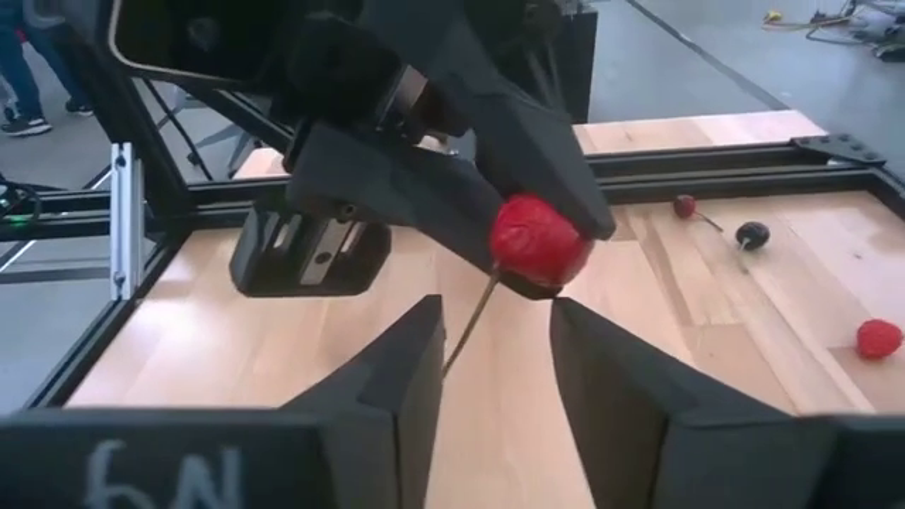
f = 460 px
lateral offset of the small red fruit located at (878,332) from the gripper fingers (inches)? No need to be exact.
right 11
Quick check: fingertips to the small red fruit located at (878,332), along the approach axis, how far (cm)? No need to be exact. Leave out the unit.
18
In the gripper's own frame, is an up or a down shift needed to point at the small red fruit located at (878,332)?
down
